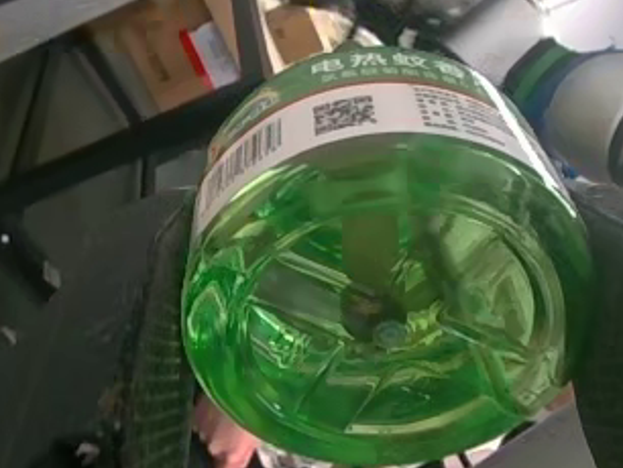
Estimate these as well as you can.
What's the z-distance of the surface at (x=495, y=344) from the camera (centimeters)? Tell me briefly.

The distance between the lens and the surface at (x=495, y=344) is 8.7 cm.

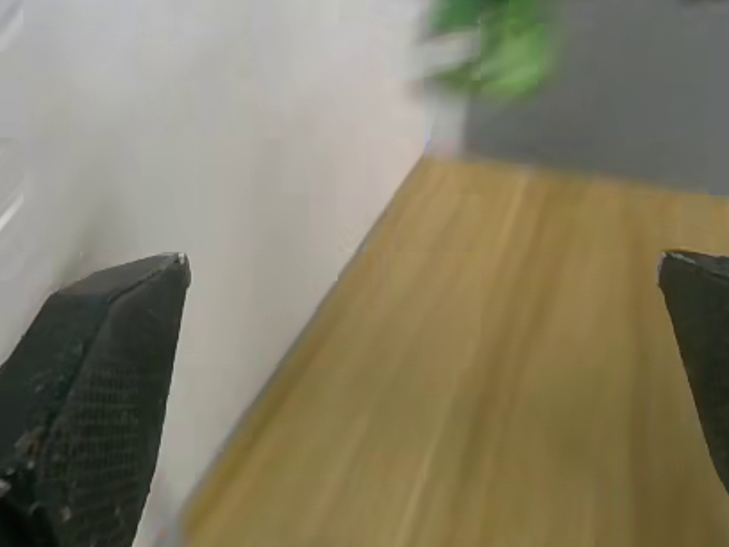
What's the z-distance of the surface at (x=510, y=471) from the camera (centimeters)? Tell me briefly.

The distance between the lens and the surface at (x=510, y=471) is 35.5 cm.

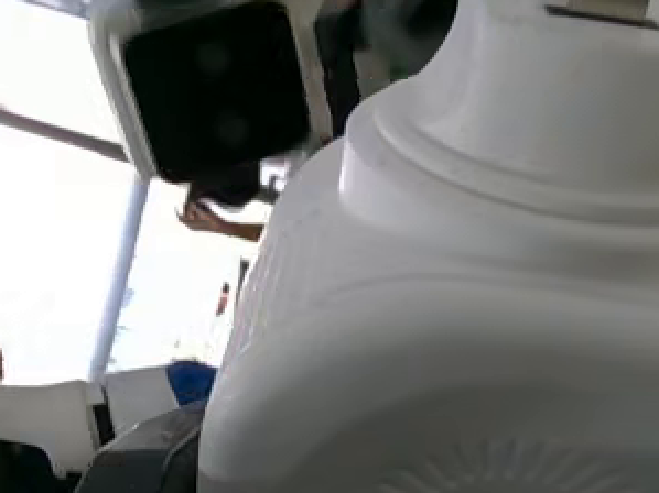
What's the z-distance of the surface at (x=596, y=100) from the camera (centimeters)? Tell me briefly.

The distance between the lens and the surface at (x=596, y=100) is 6.6 cm.

